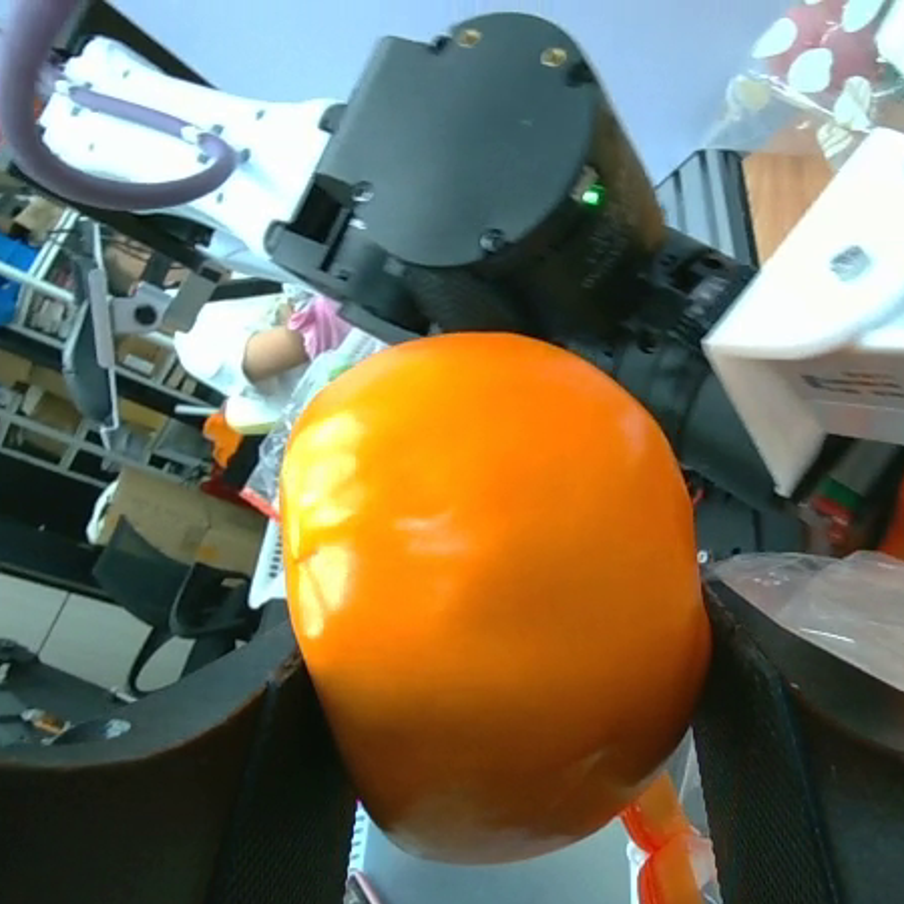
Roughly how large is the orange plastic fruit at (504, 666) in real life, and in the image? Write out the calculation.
Physical size ≈ 7.1 cm
Endpoints: (459, 335), (531, 856)
Apparent size = √((531 − 459)² + (856 − 335)²) = 526 px
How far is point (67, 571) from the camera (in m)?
4.164
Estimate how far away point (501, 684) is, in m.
0.089
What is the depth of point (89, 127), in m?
0.332
